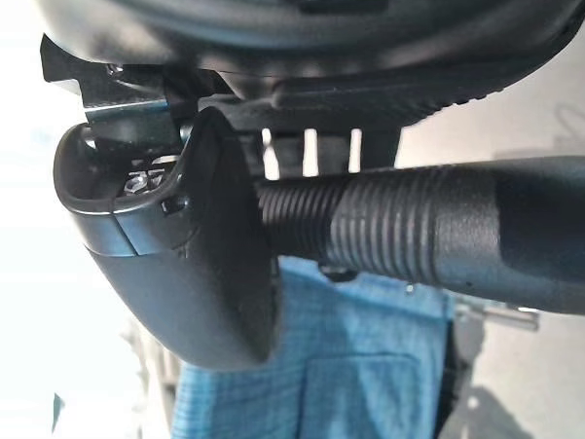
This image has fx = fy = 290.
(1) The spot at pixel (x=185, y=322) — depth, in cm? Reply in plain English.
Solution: From where the picture was taken, the spot at pixel (x=185, y=322) is about 6.8 cm away.
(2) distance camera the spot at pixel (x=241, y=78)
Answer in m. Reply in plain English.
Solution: The estimated depth of the spot at pixel (x=241, y=78) from the camera is 0.057 m.
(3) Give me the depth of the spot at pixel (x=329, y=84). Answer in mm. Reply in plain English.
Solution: The distance from the camera to the spot at pixel (x=329, y=84) is 55 mm.
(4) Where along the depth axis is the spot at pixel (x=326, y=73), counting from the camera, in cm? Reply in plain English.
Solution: The spot at pixel (x=326, y=73) has a depth from the camera of 5.4 cm.
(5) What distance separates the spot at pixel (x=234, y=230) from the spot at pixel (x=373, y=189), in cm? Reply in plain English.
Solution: From the spot at pixel (x=234, y=230) to the spot at pixel (x=373, y=189) it is 3.6 cm.
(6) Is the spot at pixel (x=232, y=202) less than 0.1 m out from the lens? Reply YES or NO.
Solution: YES
